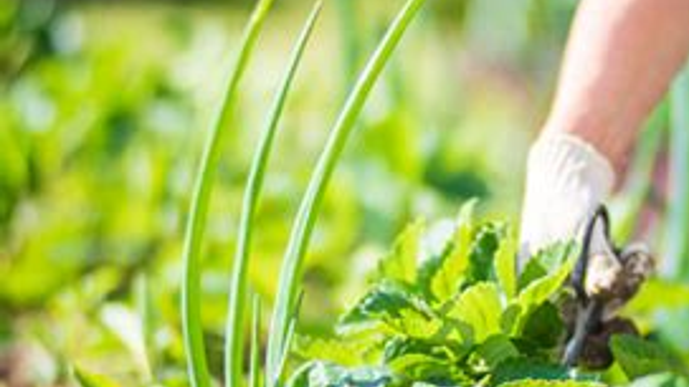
### Find the depth of the spring onion stalk near <198, 373>. Use centimeters. Digits only.
148

### Looking at this photo, what's the depth of the white gardening glove near <568, 216>? Use centimeters. Digits only.
165

### How much distance separates the camera from pixel <416, 256>? Use centimeters. Digits only.
164

